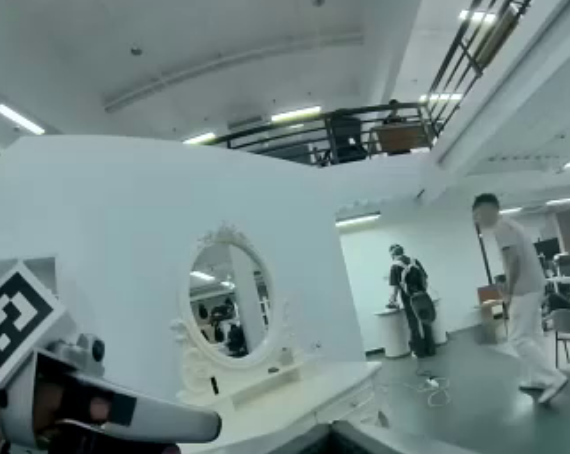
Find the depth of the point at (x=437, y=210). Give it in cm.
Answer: About 458 cm from the camera.
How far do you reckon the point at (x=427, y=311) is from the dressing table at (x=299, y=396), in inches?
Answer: Estimated: 121 in.
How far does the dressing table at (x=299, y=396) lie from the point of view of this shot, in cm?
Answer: About 96 cm from the camera.
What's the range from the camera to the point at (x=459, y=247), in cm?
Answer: It's 433 cm away.
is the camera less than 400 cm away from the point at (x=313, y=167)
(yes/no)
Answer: yes
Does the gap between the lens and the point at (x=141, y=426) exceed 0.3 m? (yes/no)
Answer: no
